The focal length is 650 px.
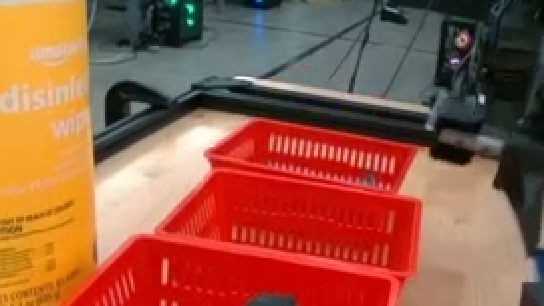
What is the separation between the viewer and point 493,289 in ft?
1.477

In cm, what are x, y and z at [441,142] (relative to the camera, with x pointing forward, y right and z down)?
(45.6, 12.3, -0.8)

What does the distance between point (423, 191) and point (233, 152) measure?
7.84 inches

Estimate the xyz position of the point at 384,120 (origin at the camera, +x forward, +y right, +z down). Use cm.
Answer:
(76.7, 13.6, -3.9)

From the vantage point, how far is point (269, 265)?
340 millimetres

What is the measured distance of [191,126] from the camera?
74.7cm

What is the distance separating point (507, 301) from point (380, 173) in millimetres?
153

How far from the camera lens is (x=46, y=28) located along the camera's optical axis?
0.319 m

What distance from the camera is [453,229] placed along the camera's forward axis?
1.767ft

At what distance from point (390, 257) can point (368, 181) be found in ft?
0.388

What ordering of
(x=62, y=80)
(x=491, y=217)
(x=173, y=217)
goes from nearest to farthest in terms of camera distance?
(x=62, y=80) < (x=173, y=217) < (x=491, y=217)

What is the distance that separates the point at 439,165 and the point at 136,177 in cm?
31.1

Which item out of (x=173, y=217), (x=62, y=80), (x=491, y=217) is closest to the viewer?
(x=62, y=80)

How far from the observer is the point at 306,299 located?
13.39 inches

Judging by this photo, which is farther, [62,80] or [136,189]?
[136,189]

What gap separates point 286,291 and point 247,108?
0.476 metres

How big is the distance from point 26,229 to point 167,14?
4.304 meters

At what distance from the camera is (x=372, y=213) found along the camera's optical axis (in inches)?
17.13

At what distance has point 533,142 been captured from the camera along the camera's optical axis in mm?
433

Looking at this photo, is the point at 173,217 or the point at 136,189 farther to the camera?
the point at 136,189

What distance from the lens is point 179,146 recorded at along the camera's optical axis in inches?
26.88

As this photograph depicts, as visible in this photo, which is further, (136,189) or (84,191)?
(136,189)

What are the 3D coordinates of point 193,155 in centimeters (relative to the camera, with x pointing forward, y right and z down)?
(66.1, -7.6, 0.4)
